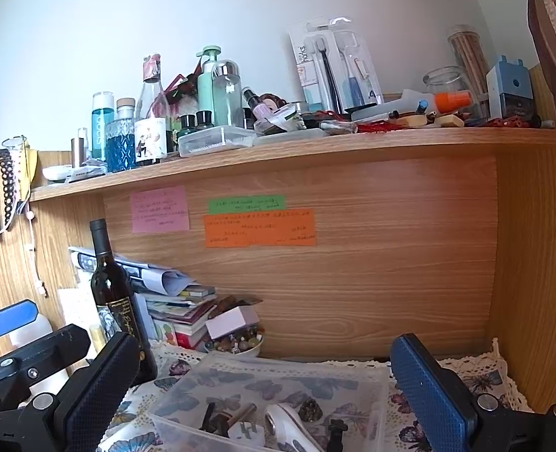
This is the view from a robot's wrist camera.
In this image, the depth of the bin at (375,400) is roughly 36.6 centimetres.
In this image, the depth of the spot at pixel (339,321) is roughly 51.2 centimetres.
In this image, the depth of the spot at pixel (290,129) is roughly 28.2 centimetres.
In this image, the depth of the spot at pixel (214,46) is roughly 44.0 centimetres.
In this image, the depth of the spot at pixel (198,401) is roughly 39.1 centimetres.
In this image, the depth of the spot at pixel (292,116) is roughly 26.4 centimetres.
